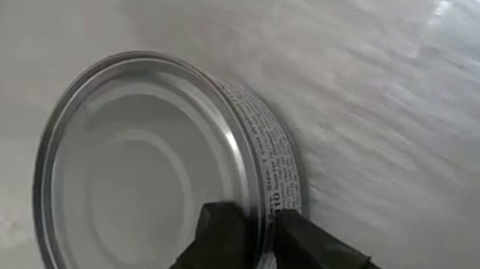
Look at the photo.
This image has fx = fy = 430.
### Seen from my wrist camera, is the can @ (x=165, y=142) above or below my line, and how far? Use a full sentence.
Seen from the wrist camera, the can @ (x=165, y=142) sits off the gripper axis vertically, at 18 millimeters up.

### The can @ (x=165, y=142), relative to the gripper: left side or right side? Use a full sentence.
With the gripper as reference, the can @ (x=165, y=142) sits to the left.

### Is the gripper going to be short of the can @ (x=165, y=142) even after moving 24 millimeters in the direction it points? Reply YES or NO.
NO

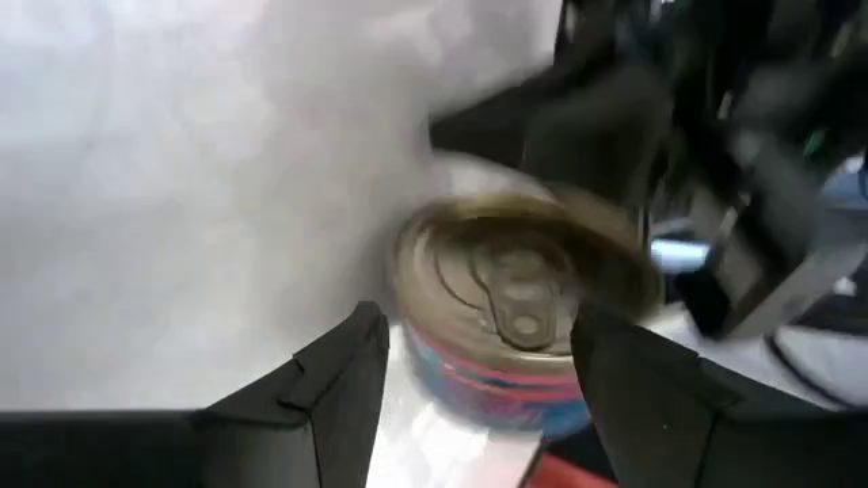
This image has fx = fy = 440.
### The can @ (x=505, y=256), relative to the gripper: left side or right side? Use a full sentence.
With the gripper as reference, the can @ (x=505, y=256) sits to the right.

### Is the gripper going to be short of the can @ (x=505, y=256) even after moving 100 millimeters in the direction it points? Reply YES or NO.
NO

